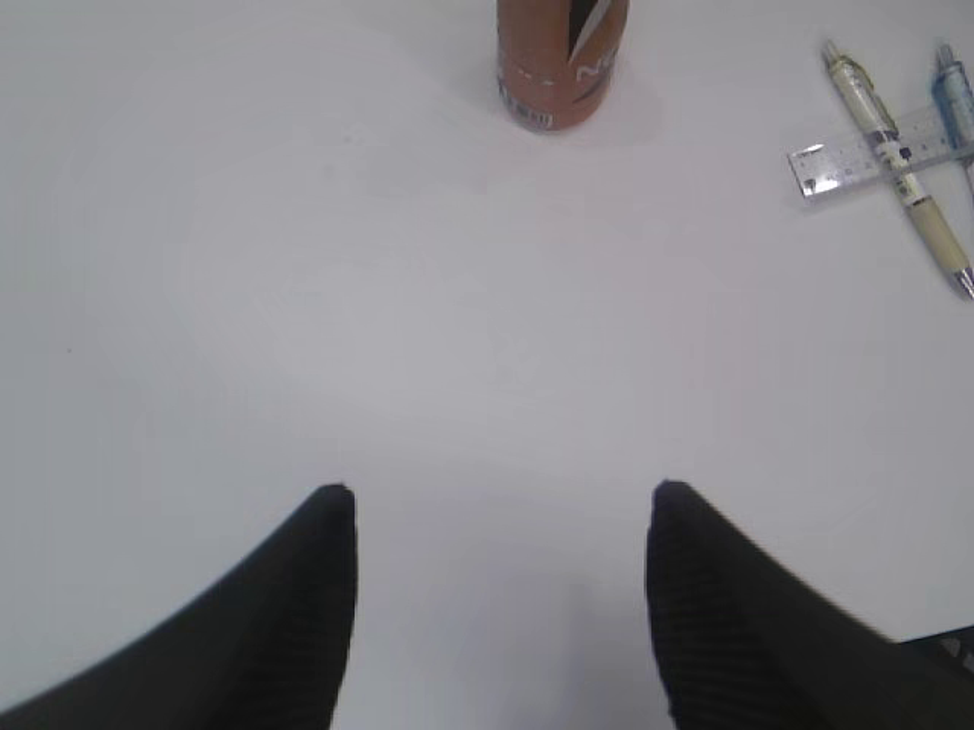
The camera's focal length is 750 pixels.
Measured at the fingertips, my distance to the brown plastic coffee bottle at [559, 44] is 24 centimetres.
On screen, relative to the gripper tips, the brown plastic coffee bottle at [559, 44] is higher.
